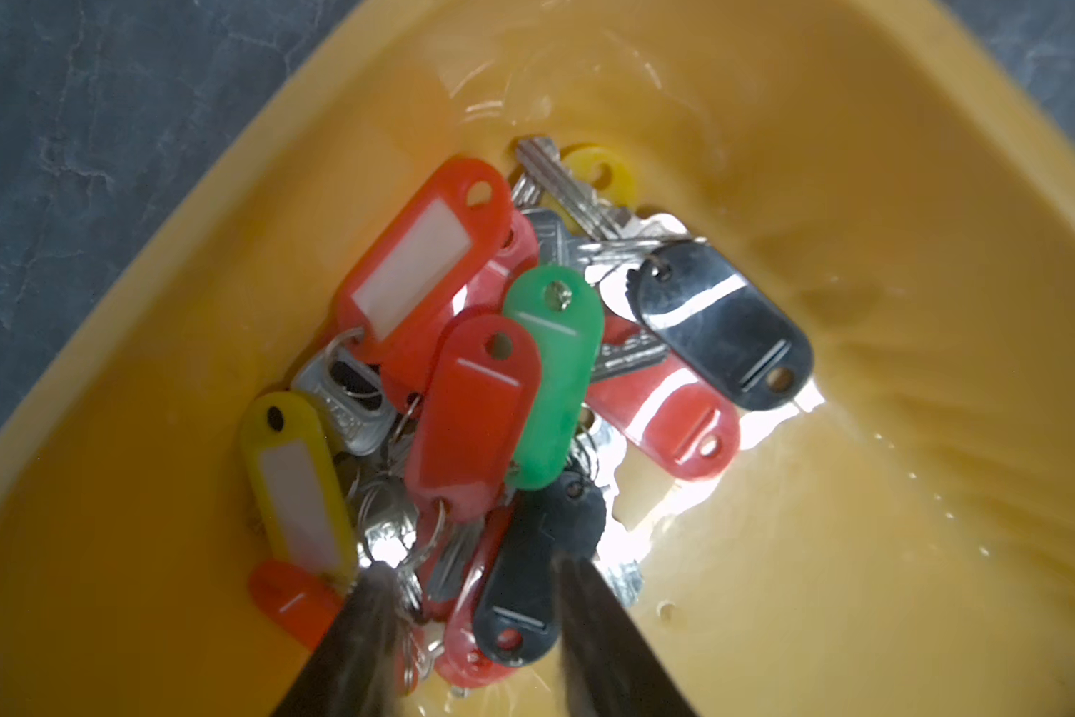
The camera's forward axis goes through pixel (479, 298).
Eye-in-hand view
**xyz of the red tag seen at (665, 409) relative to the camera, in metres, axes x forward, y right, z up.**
(0.114, 0.044, -0.022)

